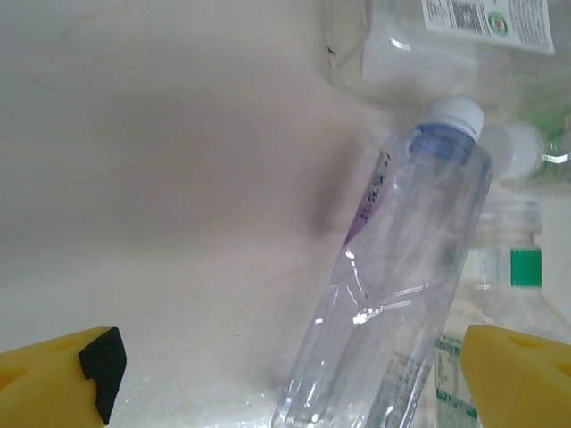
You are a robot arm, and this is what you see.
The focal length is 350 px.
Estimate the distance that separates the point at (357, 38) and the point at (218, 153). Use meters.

~0.085m

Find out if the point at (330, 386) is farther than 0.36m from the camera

No

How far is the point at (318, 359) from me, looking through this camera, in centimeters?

~18.0cm

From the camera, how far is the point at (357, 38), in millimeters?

~163mm

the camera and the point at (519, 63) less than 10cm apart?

No

